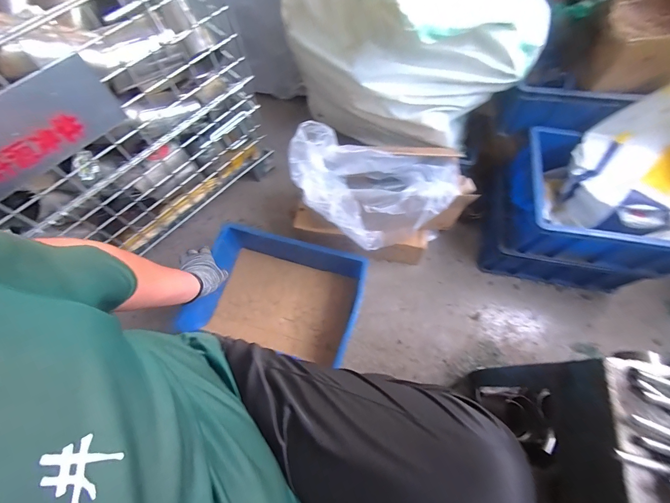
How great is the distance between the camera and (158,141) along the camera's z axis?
2.097ft

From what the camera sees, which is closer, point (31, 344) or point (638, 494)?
point (31, 344)

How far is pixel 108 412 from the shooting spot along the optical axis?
188 mm

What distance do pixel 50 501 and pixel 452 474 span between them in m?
0.318

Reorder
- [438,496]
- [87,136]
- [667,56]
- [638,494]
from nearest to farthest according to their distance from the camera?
[438,496]
[638,494]
[87,136]
[667,56]

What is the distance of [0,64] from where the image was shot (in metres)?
0.425

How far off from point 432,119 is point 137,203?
73.7 centimetres

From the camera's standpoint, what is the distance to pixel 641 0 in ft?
2.391

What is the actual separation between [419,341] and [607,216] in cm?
52.5

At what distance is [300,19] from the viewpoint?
69.5cm

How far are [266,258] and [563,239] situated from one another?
75.7 centimetres

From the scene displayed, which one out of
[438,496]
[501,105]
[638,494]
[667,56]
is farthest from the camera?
[501,105]

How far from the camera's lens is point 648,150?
71.4 cm

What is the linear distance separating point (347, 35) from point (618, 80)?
0.580 metres

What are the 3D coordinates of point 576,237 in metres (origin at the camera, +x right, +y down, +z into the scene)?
(0.522, -0.029, 0.663)

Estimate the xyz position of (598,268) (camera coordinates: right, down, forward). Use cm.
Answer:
(66.3, 4.2, 77.2)

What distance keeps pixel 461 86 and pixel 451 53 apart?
3.38 inches

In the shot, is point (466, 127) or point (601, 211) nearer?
point (601, 211)

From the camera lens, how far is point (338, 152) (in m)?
0.685

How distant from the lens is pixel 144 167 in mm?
680

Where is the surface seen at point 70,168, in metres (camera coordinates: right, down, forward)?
(-0.473, -0.149, 0.550)

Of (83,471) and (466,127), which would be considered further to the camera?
(466,127)

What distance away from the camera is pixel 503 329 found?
0.848 meters
